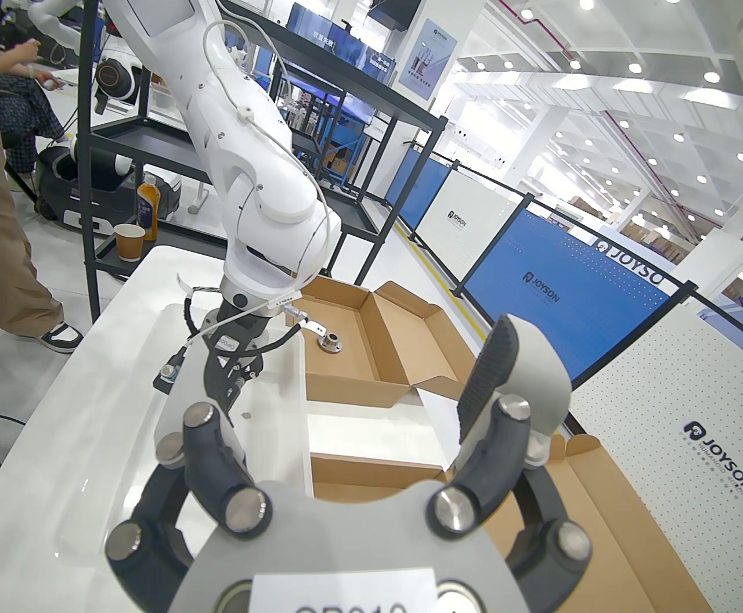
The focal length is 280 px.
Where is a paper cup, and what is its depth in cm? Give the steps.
Location: (130, 237)
Edges: (129, 224), (129, 261)
Apparent span = 261 - 224 = 37 px
Real span ~ 10.0 cm
Depth = focal length * real span / apparent span = 280 * 10.0 / 37 = 75.7 cm
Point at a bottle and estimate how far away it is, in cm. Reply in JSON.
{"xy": [148, 194], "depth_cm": 73.6}
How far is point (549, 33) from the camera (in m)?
3.07
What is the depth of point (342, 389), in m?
0.45
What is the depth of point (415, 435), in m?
0.48
